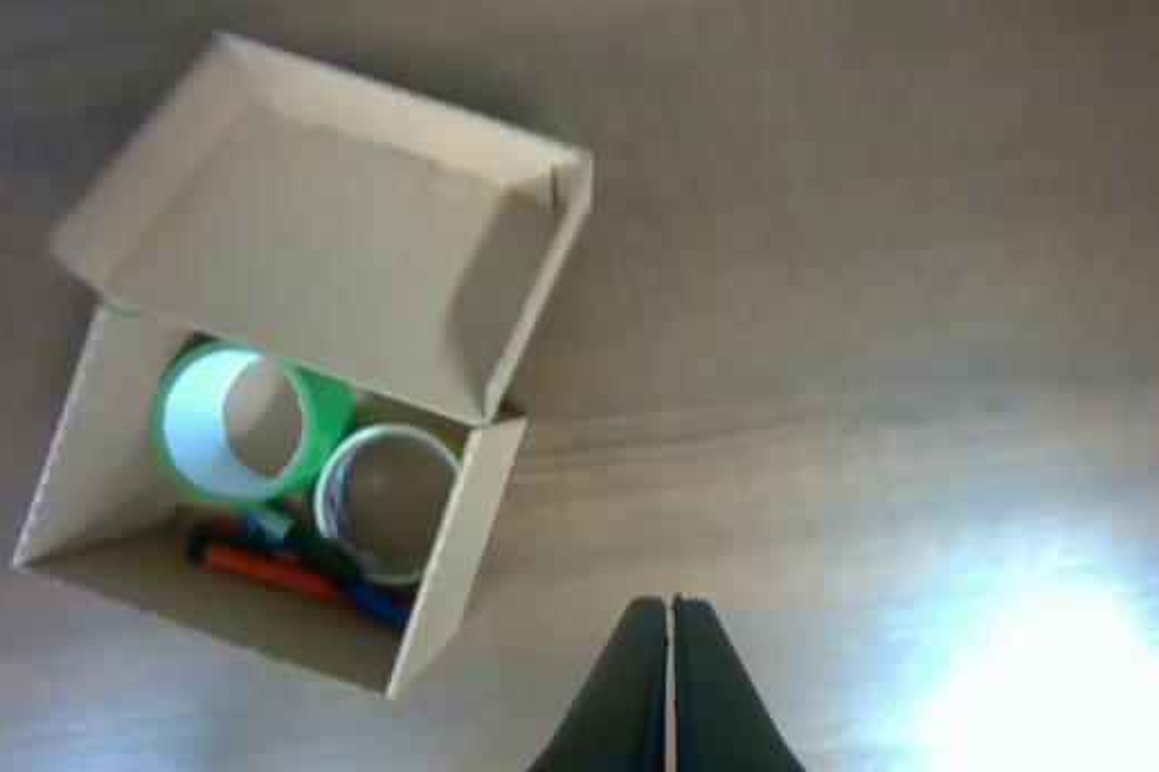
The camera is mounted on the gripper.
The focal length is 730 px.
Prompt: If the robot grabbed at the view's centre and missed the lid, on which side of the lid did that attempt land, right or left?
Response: right

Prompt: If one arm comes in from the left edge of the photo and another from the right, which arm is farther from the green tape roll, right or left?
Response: right

